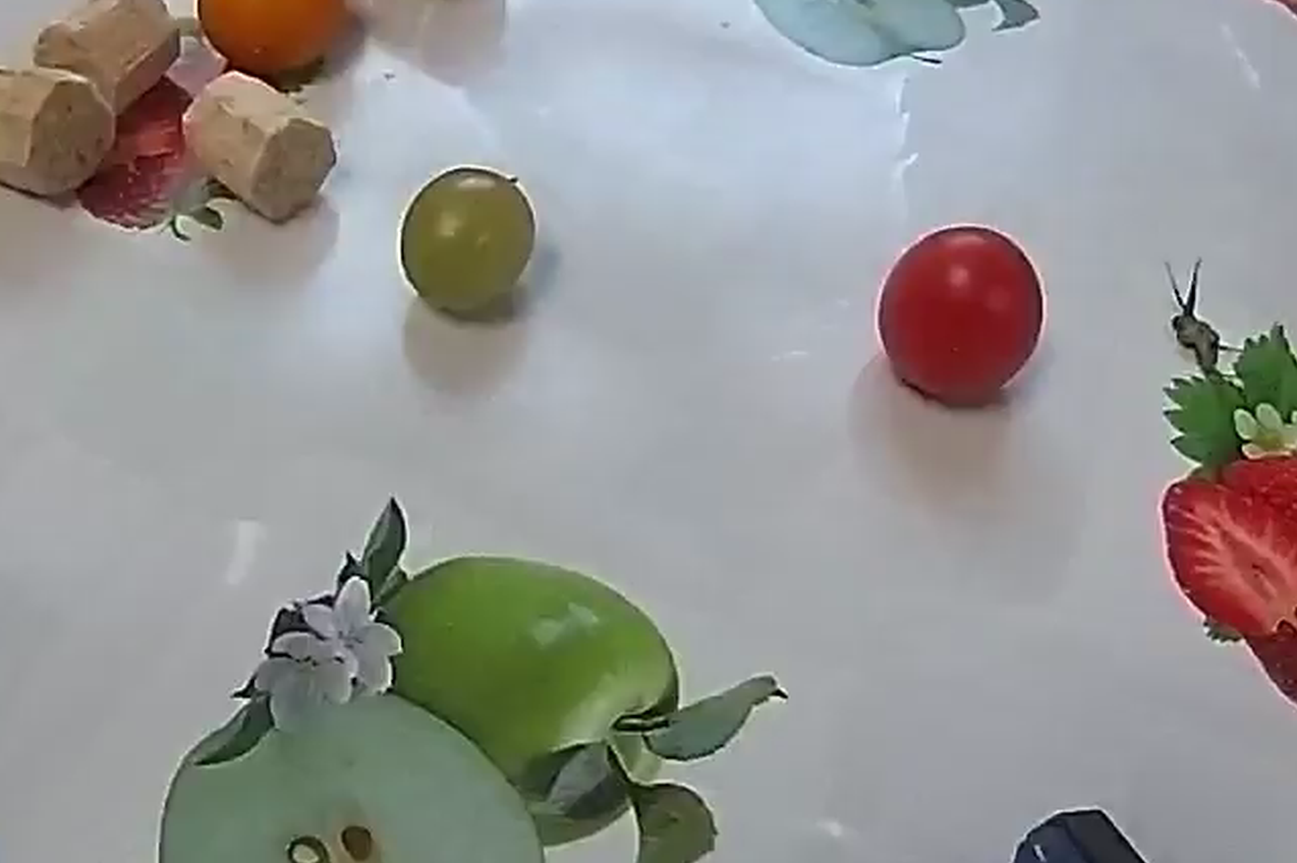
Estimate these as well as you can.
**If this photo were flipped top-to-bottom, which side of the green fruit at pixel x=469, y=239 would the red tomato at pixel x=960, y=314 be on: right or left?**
right

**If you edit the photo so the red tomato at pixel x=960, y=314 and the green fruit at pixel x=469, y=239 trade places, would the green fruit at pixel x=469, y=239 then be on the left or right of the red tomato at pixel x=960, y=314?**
right

